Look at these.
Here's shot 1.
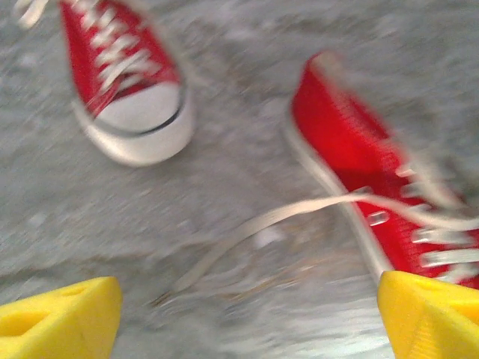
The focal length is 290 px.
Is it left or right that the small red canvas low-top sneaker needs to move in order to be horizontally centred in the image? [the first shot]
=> Left.
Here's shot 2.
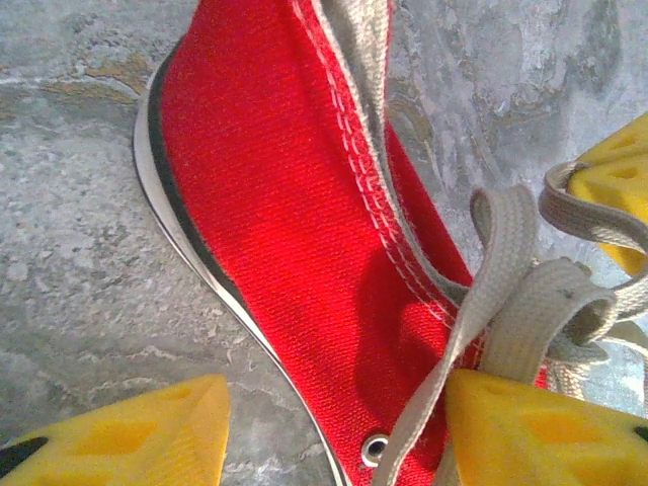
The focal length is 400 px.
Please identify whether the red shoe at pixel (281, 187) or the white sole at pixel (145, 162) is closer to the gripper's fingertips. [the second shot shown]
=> The red shoe.
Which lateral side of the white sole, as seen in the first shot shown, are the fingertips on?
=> Left.
